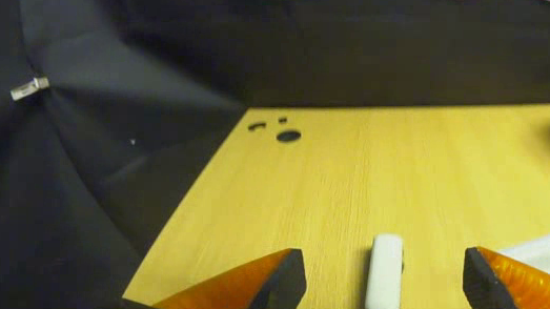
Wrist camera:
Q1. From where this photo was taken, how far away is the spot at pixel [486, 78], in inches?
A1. Looks like 19.0 inches.

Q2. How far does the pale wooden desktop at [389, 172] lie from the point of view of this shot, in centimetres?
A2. I'd estimate 40.6 centimetres.

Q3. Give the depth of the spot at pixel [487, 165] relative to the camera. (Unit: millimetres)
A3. It's about 374 millimetres away.

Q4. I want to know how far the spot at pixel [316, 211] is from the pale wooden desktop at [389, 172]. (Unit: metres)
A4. About 0.116 metres, straight-line.

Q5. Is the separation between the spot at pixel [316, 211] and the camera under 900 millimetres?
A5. Yep

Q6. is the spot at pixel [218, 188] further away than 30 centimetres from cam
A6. Yep

